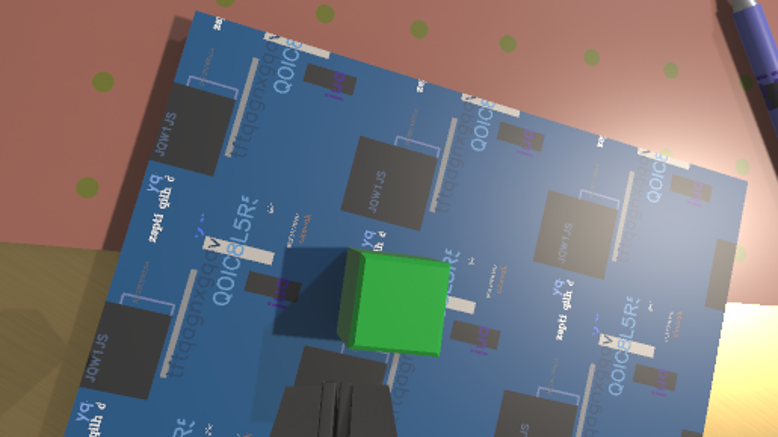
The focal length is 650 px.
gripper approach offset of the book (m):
0.107
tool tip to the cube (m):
0.067
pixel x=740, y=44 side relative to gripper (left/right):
right
